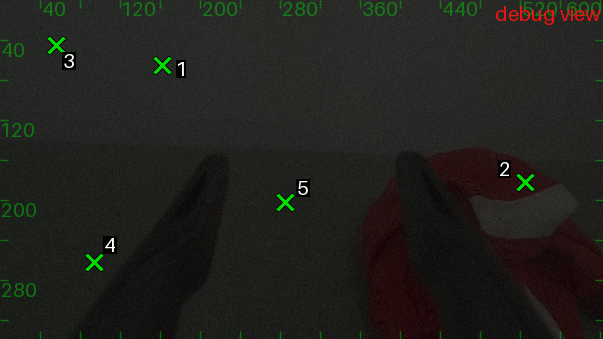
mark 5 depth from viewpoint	0.380 metres.
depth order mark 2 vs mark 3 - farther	Mark 3.
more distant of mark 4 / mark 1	Mark 1.
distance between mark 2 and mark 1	0.479 metres.
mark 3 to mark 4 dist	0.385 metres.
